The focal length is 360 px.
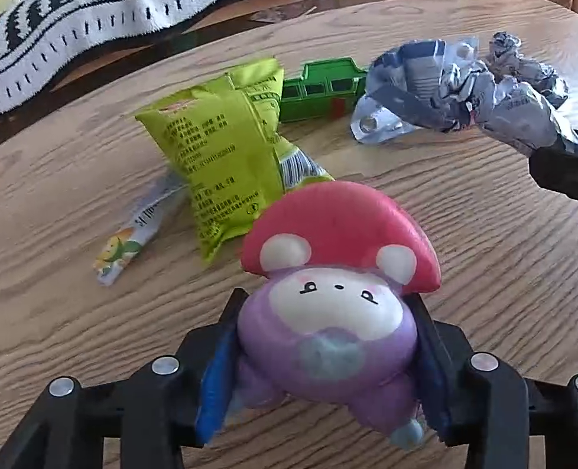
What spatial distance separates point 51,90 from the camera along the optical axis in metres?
0.69

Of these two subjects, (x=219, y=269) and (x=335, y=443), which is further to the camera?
(x=219, y=269)

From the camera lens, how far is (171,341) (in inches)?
5.95

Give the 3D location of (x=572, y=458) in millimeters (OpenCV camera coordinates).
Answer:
(53, 46, 44)

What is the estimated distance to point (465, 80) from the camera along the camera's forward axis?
0.417 ft

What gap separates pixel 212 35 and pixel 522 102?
986mm

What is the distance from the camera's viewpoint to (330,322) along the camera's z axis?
0.293ft

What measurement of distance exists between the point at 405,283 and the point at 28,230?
0.757 ft

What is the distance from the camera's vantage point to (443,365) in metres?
0.08

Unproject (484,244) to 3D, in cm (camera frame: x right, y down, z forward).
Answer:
(9.6, 0.6, 16.1)

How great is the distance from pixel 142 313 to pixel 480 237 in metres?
0.17

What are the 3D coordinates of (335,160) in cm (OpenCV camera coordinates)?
(2.6, -4.2, 20.3)

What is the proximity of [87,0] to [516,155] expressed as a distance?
0.86 m

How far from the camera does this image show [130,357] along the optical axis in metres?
0.15

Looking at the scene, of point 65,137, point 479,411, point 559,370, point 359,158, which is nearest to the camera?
point 479,411

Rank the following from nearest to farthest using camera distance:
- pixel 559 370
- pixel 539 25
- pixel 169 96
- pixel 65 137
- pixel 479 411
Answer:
pixel 479 411 < pixel 559 370 < pixel 169 96 < pixel 65 137 < pixel 539 25

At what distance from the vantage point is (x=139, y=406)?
0.217 ft

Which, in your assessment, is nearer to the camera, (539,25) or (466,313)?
(466,313)

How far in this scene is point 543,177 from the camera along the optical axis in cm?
12.6

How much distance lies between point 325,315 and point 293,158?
0.09m

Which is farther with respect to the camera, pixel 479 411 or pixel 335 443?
pixel 335 443

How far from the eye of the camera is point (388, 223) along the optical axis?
0.338 feet

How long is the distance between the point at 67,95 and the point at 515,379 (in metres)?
0.97
